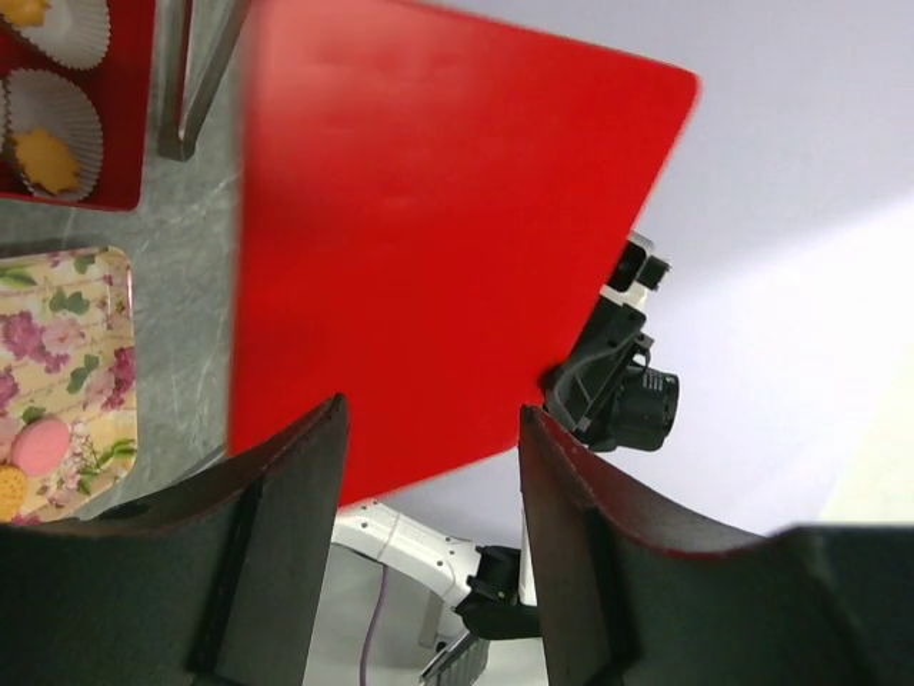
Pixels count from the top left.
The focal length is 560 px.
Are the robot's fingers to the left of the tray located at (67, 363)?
no
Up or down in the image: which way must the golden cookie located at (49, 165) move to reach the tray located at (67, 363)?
down
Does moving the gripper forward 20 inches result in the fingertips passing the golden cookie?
yes
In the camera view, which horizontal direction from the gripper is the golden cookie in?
left
